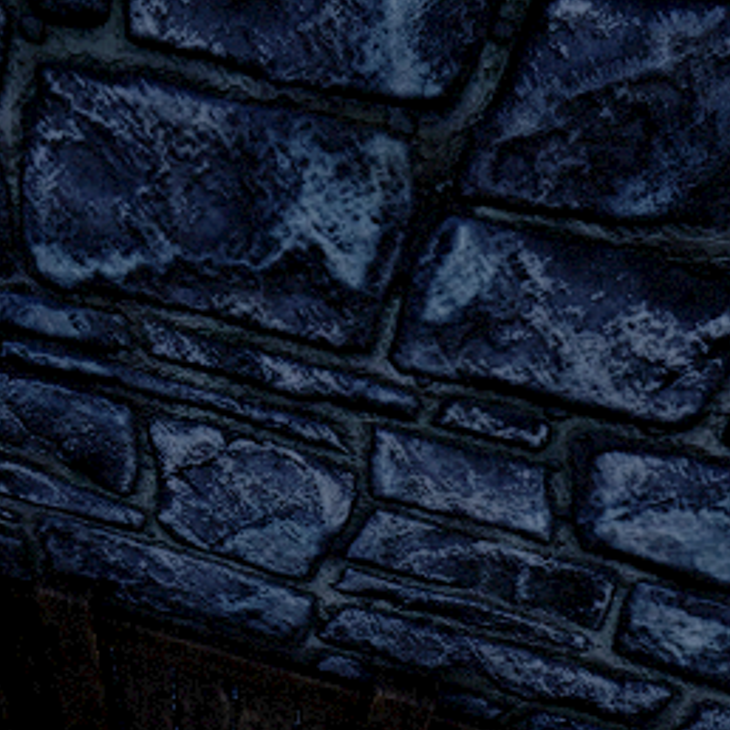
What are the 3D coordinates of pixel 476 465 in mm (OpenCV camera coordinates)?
(223, 217, 1900)

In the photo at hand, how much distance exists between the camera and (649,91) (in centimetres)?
139

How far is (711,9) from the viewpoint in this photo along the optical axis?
51.7 inches

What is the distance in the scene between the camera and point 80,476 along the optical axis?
222 centimetres

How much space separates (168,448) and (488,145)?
1027 mm

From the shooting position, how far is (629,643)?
84.3 inches

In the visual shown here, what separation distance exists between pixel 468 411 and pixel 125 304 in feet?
2.37

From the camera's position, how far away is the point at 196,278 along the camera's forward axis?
1.76m

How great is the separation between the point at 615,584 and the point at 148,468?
1.11 metres

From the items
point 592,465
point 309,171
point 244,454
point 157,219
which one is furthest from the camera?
point 244,454

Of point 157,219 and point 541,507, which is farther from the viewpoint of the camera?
point 541,507

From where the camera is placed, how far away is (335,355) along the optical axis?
5.91 ft

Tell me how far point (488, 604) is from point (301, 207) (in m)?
1.09

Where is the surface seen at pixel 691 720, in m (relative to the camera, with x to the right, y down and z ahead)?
(0.81, 0.89, 2.27)

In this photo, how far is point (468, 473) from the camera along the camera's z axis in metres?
1.92

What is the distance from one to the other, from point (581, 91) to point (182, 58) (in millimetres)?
615

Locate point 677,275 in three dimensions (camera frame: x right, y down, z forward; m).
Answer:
(0.49, -0.13, 1.55)

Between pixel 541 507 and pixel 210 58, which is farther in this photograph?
pixel 541 507

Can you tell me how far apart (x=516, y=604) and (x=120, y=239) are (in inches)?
48.3

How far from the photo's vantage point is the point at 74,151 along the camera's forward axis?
5.39 ft

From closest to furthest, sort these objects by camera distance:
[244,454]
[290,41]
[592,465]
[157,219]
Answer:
[290,41] < [157,219] < [592,465] < [244,454]

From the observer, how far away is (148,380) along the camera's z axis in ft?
6.42

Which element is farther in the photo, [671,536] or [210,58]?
[671,536]
